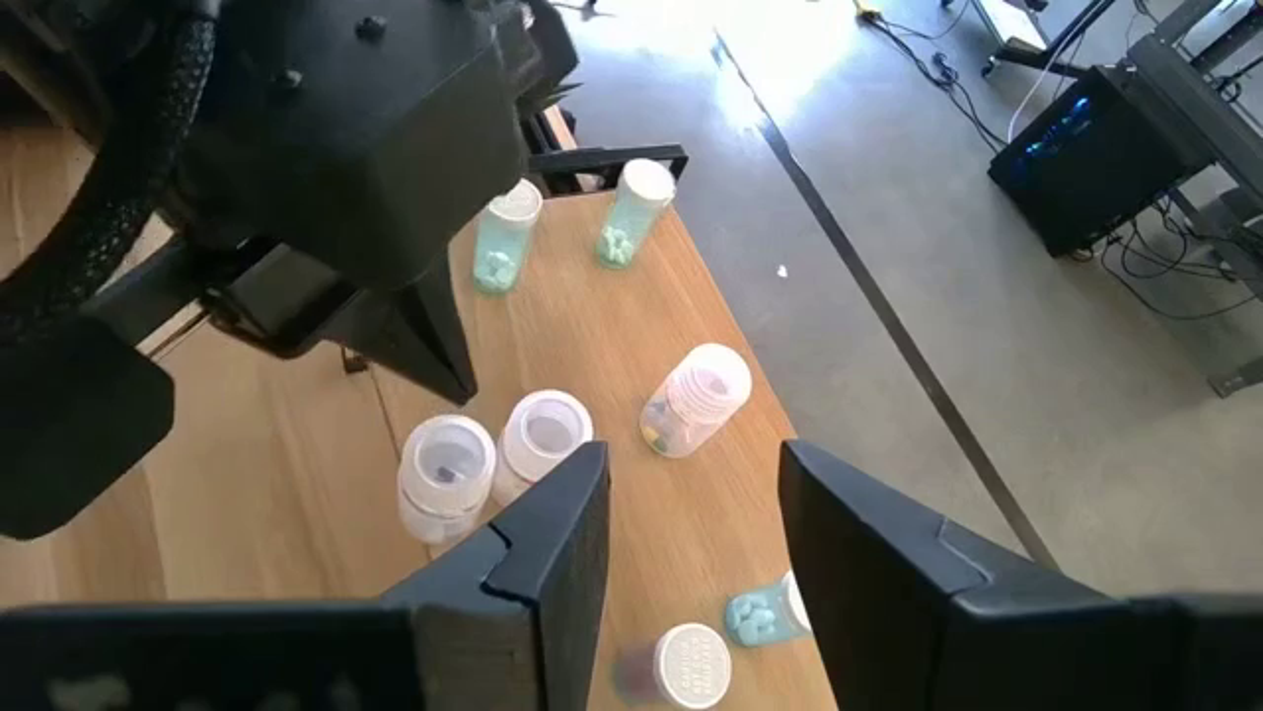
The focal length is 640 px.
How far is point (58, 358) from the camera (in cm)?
11.6
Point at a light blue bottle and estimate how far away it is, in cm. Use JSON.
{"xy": [510, 214], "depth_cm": 27.8}
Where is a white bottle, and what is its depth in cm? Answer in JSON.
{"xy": [448, 451], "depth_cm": 23.1}
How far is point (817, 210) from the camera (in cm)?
207.5
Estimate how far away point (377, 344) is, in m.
0.195
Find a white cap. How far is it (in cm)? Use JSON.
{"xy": [691, 652], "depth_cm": 21.3}
